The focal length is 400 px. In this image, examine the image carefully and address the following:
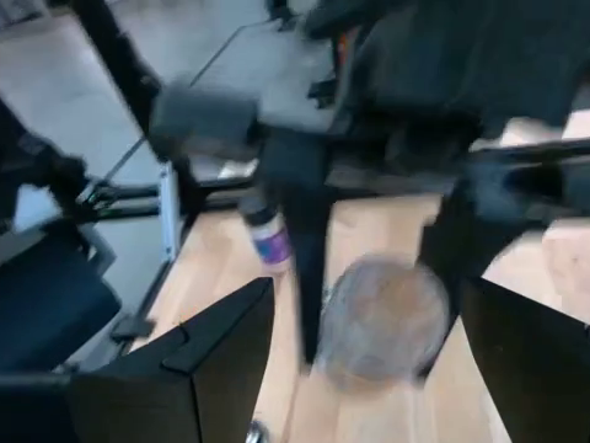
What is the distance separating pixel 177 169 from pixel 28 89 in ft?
14.03

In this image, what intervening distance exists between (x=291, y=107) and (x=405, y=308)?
2.68 metres

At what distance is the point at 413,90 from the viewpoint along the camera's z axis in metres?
0.10

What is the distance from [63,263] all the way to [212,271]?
0.86 metres

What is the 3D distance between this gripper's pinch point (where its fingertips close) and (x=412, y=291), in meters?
0.02

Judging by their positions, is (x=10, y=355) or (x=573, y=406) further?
(x=10, y=355)

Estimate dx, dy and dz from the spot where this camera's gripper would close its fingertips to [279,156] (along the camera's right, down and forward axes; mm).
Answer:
(-25, -41, 30)

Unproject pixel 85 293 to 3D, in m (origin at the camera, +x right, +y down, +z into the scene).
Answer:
(-0.557, 0.192, 1.105)

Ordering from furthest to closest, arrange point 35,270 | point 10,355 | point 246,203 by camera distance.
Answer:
point 35,270
point 10,355
point 246,203

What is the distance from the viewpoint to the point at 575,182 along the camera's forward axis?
13.7 cm

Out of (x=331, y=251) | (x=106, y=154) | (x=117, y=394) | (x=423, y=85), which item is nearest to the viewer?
(x=117, y=394)

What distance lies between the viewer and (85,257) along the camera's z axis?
48.40 inches

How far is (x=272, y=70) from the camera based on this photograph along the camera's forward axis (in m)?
3.29

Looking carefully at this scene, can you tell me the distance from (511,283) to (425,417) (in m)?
0.19

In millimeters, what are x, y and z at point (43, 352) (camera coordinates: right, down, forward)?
(-610, 320, 1013)

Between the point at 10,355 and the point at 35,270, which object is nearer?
the point at 10,355

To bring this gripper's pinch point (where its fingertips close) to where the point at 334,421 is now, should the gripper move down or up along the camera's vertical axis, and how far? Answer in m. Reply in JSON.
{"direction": "down", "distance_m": 0.175}

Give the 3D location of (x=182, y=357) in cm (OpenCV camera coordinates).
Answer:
(-1.8, 2.1, 6.4)

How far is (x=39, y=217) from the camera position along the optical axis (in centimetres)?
97.1

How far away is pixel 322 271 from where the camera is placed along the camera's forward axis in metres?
0.15

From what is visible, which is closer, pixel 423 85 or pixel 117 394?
pixel 117 394

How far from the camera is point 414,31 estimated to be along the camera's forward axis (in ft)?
0.33

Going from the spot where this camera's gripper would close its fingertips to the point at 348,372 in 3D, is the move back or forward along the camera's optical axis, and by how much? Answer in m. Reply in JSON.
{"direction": "forward", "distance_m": 0.023}

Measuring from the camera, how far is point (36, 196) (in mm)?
1010

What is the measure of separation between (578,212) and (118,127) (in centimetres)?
341.6

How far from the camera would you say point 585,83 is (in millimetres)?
92

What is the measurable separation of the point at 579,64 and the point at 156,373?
0.11 metres
